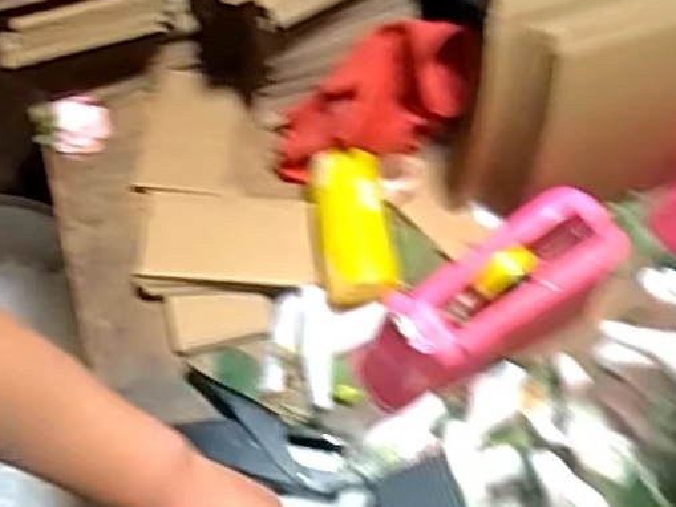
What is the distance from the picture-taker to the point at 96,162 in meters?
0.774

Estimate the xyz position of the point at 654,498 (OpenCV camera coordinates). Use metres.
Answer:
(0.195, 0.152, 0.553)

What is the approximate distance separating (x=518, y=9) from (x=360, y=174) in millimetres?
189

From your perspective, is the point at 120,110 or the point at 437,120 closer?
the point at 437,120

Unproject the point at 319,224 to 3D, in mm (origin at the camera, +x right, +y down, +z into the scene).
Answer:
(-17, -24, 710)

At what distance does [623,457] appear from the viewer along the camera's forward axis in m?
0.564

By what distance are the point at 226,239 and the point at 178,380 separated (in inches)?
5.14

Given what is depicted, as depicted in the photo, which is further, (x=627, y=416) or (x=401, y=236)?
(x=401, y=236)

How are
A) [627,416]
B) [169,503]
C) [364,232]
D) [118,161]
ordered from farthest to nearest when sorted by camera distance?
[118,161] → [364,232] → [627,416] → [169,503]

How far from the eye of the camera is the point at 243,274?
2.324 ft

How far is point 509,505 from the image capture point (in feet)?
2.057

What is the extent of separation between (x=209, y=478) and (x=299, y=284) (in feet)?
0.710

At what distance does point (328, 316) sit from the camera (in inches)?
27.57

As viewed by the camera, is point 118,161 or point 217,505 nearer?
point 217,505

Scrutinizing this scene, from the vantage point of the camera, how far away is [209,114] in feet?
2.622

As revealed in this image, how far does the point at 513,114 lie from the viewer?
64.5 cm

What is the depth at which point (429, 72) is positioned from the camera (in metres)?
0.698

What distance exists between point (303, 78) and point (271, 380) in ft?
0.905

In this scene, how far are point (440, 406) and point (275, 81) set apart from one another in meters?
0.325

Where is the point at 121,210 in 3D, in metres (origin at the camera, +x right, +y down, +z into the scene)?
(-0.196, -0.039, 0.751)

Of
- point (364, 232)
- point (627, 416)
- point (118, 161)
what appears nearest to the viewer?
point (627, 416)

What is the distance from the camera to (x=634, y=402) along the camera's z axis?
1.929ft

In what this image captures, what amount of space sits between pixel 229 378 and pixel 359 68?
29.4 centimetres
